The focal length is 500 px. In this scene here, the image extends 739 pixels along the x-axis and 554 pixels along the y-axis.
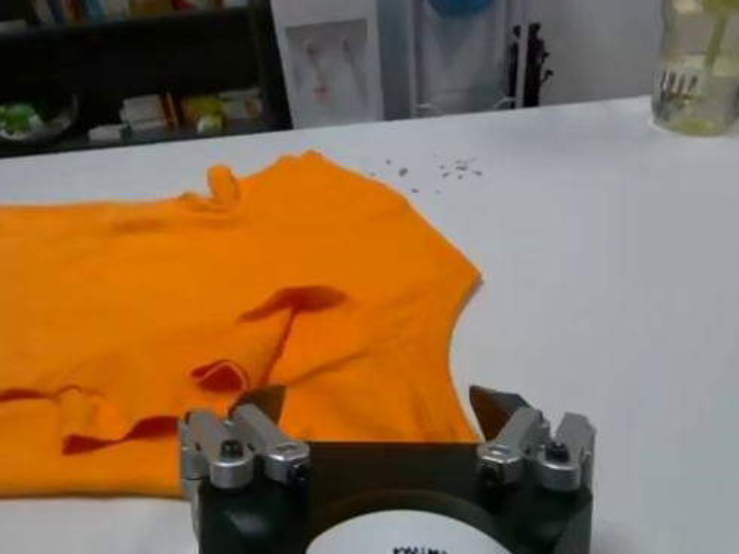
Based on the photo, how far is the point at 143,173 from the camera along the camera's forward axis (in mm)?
545

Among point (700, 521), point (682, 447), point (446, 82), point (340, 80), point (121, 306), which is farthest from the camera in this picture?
point (446, 82)

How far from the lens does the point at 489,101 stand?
1900 mm

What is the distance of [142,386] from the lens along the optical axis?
0.896 feet

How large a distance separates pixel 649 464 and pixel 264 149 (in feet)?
1.588

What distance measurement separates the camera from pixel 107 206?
467 mm

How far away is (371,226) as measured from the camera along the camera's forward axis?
0.396 metres

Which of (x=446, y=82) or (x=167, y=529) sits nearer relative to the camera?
(x=167, y=529)

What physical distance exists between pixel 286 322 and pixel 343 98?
1.398m

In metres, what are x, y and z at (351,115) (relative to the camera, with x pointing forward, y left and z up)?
(1.600, 0.059, 0.520)

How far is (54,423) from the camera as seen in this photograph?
0.257 m

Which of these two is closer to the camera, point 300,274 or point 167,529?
point 167,529

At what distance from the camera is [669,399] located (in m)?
0.243

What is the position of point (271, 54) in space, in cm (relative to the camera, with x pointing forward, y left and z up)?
(170.0, 33.8, 76.3)

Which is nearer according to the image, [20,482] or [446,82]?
[20,482]

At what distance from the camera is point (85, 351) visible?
306 millimetres

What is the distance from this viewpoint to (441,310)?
0.308 meters

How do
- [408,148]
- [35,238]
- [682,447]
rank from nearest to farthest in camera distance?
[682,447], [35,238], [408,148]

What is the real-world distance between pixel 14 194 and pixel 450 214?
48.0cm

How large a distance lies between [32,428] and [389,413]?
0.629 ft

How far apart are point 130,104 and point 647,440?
2.005m

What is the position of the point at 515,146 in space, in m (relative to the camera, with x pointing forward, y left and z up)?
(0.504, -0.147, 0.131)

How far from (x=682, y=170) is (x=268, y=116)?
1.560 m
